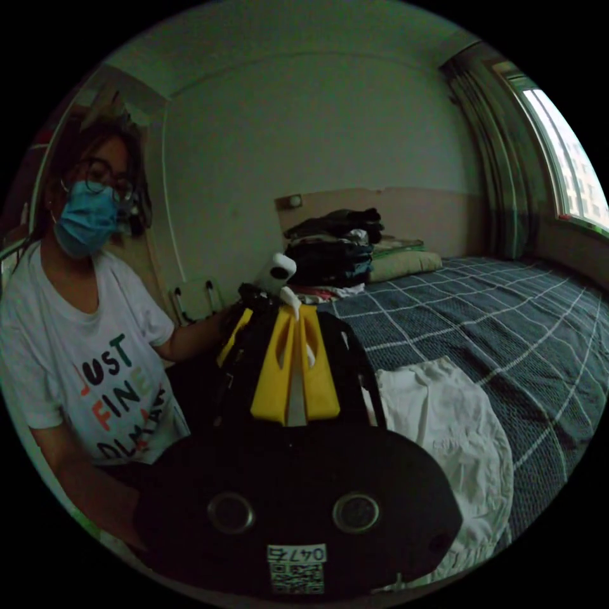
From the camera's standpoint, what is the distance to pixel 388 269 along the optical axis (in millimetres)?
1002

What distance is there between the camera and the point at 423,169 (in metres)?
1.162

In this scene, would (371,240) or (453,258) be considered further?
(453,258)

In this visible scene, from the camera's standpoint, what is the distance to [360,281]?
0.929 m

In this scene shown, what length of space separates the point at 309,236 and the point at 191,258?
1316mm

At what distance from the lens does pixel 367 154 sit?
115.3 cm

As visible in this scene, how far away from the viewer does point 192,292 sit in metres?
1.634

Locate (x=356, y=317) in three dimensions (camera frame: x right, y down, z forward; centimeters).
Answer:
(19.9, 3.5, 69.0)

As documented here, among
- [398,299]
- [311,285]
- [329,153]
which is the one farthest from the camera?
[329,153]

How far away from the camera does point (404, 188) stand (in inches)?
49.51

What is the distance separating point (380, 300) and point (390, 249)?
0.492 m

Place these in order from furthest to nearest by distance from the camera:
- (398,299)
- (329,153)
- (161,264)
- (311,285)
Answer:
(161,264) > (329,153) > (311,285) > (398,299)

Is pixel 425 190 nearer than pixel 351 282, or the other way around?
pixel 351 282

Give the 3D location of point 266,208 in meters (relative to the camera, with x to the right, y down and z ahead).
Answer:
(-0.338, -0.848, 1.350)

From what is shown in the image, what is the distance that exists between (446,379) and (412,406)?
0.117 metres

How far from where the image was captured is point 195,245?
1.451 m

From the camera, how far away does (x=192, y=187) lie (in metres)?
1.221

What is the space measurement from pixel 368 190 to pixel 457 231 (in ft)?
3.504

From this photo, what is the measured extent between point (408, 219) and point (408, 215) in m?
0.036

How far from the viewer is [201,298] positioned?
1657mm

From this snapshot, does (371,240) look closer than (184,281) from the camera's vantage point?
Yes

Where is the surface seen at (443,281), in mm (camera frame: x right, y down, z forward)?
(815, -158, 863)

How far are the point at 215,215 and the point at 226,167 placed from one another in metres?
0.447
